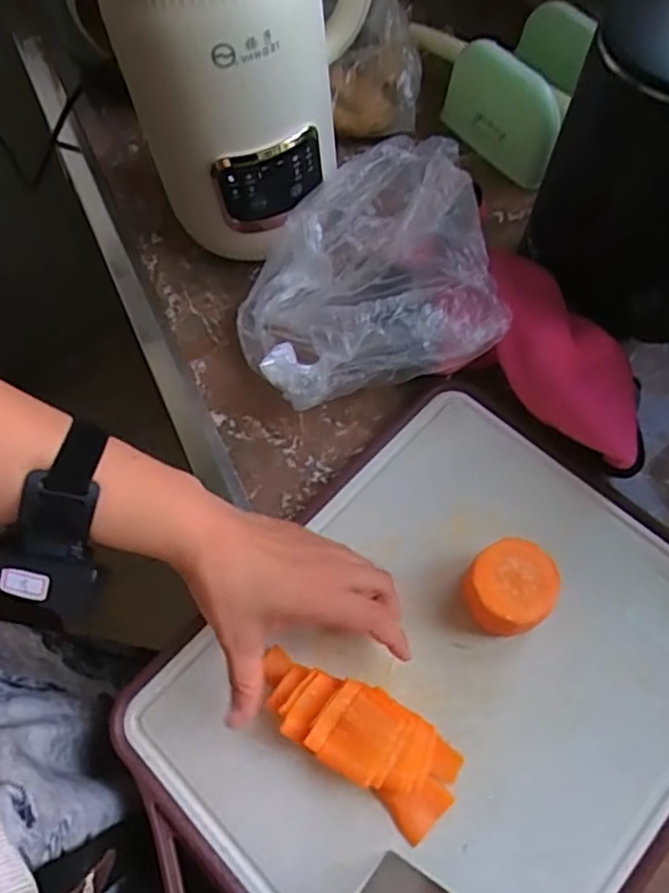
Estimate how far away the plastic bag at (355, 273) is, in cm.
51.4
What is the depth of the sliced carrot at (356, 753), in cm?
39.4
